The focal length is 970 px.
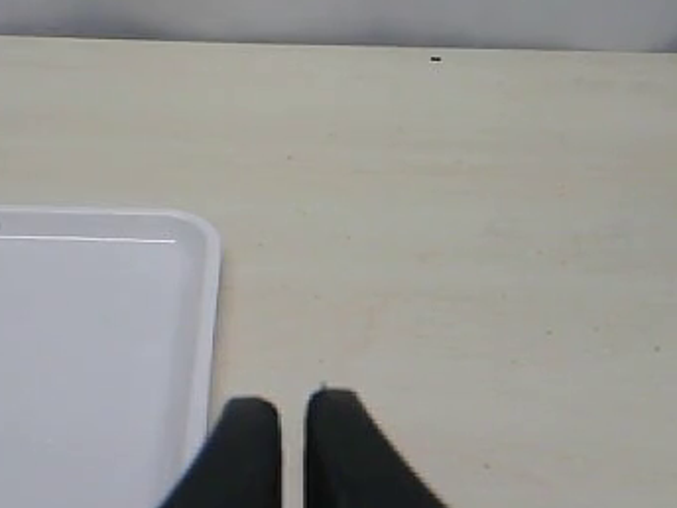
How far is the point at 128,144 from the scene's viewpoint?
57.8cm

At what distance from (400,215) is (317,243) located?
0.054m

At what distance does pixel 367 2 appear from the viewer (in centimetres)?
71.2

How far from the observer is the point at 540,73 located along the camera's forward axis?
0.695 m

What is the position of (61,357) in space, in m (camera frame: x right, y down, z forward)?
(-0.121, 0.045, 0.417)

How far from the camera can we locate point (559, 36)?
0.726 m

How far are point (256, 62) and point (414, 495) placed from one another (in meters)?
0.626

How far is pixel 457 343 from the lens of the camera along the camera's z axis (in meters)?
0.441

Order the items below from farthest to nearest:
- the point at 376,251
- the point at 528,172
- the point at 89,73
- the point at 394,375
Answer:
the point at 89,73 → the point at 528,172 → the point at 376,251 → the point at 394,375

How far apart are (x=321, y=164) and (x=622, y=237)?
0.558 ft

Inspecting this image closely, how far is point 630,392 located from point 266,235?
0.191 m

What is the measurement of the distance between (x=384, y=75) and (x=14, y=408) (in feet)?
1.263

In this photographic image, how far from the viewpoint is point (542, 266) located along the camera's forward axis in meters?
0.495

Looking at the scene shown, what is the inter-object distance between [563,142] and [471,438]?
0.897ft

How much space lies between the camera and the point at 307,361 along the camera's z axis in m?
0.424

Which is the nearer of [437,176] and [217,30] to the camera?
[437,176]

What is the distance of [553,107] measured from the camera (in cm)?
65.0

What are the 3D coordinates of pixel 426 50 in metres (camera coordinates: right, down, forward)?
(0.064, -0.150, 0.723)

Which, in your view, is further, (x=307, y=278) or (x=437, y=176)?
(x=437, y=176)

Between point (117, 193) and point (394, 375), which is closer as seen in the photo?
point (394, 375)

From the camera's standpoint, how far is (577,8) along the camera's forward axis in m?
0.714

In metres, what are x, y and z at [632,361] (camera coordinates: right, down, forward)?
(0.127, 0.047, 0.439)

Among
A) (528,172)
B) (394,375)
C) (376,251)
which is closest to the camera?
(394,375)
